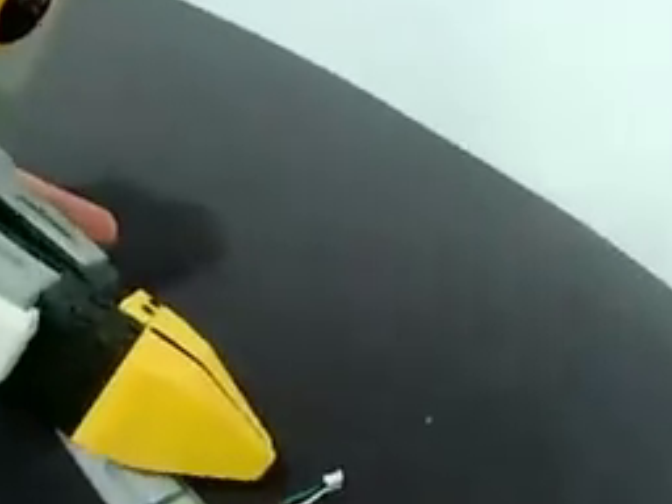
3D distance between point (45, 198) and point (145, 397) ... 94 millimetres.
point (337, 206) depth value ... 276 millimetres.
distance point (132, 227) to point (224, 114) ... 147 millimetres.
